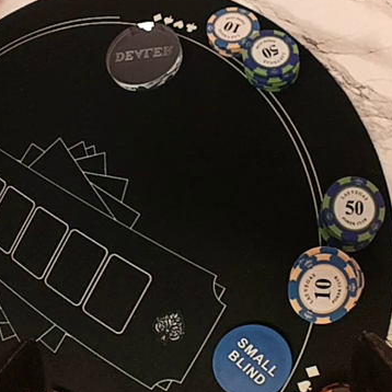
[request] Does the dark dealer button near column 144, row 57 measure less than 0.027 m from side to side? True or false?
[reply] False
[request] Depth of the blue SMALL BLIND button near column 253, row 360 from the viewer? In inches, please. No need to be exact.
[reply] 8 in
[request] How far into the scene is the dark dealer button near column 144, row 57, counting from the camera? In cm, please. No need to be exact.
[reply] 28 cm
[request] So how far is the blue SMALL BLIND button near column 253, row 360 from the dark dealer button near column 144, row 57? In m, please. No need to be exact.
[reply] 0.23 m
